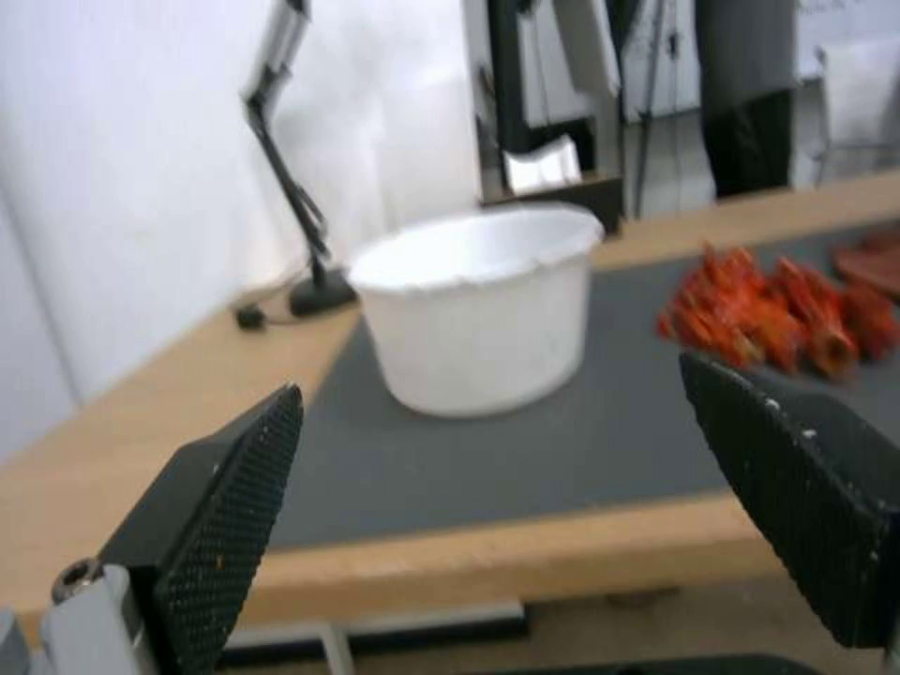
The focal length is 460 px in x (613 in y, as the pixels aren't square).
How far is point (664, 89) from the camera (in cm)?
249.2
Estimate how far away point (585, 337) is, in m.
0.435
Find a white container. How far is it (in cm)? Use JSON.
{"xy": [476, 298], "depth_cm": 33.1}
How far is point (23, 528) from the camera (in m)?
0.353
